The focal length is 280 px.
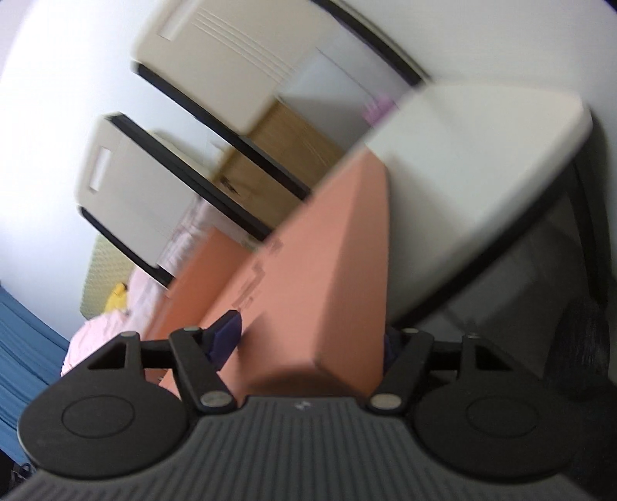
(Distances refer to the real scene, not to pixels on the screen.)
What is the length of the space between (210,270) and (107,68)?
1.426 m

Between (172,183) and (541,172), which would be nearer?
(541,172)

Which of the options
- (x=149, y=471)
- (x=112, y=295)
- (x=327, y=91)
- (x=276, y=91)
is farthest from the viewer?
(x=112, y=295)

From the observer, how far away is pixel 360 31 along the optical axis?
38.5cm

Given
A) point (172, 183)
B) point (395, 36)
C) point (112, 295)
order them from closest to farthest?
point (395, 36), point (172, 183), point (112, 295)

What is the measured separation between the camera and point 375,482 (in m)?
0.034

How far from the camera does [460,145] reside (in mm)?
249

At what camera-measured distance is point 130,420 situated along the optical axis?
0.142 ft

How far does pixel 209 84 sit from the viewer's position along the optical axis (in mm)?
451

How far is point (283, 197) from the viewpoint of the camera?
103.1 cm

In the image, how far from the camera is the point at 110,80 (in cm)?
108.2

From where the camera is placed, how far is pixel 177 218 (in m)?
0.613

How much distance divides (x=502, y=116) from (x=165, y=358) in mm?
322

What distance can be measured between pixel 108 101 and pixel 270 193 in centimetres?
110.0

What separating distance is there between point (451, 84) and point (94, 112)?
1.676 m

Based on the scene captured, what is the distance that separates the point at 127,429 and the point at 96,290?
7.304 ft

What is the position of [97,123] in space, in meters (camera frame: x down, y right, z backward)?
(-0.291, -0.472, -0.501)

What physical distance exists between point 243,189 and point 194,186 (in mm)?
458

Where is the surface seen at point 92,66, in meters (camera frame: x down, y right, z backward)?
(-0.992, -1.134, -1.018)

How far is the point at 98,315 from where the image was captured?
184.6 cm

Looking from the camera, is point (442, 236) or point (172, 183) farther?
point (172, 183)

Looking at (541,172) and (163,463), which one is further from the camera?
(541,172)

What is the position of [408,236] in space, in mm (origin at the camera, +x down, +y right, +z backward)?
(-10, 94, -241)
